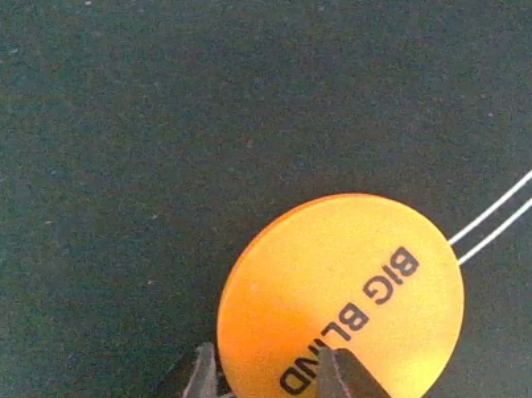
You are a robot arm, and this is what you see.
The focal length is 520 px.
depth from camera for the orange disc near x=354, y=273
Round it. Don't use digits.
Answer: Nine centimetres.
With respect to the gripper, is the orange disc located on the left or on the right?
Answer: Right.
